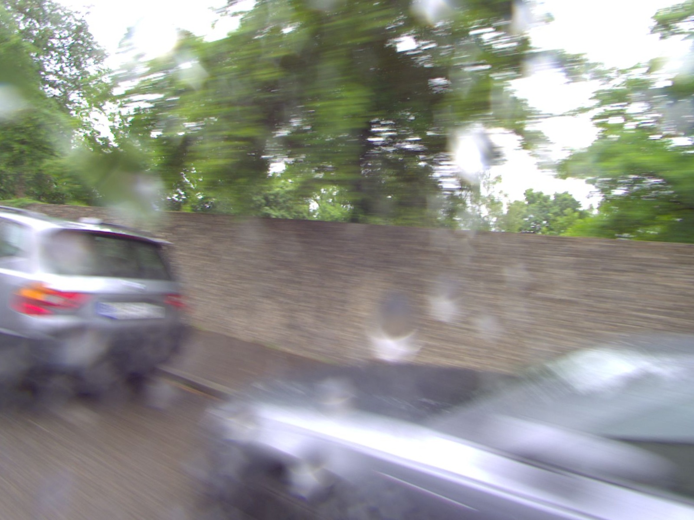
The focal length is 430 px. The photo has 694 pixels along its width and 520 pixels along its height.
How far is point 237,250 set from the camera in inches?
309

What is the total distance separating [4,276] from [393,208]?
5.54m

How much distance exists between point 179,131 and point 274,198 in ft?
128

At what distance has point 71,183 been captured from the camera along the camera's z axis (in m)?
11.8

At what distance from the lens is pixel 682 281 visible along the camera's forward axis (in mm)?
4610

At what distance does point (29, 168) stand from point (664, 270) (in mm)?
15632

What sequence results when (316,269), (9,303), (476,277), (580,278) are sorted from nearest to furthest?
(9,303), (580,278), (476,277), (316,269)

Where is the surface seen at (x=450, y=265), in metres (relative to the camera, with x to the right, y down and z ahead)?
(1.40, 0.07, 5.85)

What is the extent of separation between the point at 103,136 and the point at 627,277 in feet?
132

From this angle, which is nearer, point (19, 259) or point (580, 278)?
point (19, 259)

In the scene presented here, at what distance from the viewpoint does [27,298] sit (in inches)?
129

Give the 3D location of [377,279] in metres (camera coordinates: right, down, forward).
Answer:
(0.45, 0.29, 6.38)

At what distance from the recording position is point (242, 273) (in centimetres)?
769

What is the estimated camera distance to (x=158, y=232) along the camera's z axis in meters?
9.02

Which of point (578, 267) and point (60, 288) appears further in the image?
point (578, 267)

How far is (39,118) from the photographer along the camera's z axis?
12681mm

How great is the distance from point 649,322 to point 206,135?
5294 millimetres

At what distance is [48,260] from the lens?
3.35 meters

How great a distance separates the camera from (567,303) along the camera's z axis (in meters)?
5.12

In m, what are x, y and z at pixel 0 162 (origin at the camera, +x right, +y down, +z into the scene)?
(-10.41, -2.82, 12.83)

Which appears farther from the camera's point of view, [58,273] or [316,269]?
[316,269]

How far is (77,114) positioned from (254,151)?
2941mm

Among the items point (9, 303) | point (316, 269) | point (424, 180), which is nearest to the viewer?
point (9, 303)
